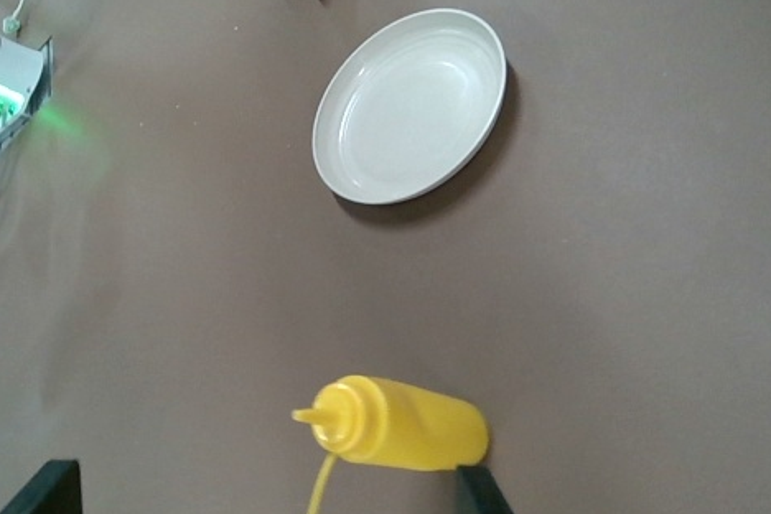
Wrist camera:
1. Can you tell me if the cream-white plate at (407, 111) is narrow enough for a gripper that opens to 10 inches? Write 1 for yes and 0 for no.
1
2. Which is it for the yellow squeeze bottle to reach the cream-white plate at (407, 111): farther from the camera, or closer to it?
farther
